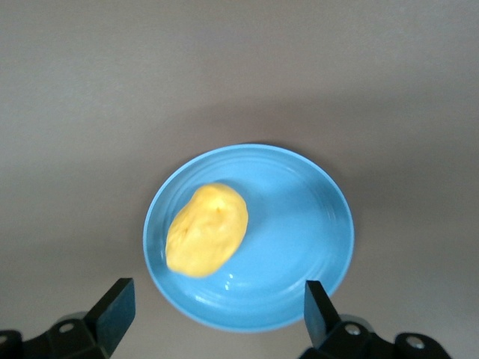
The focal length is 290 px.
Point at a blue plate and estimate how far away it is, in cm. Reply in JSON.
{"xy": [298, 239], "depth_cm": 29.1}
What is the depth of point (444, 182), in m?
0.282
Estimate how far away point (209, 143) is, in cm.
27.0
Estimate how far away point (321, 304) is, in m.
0.123
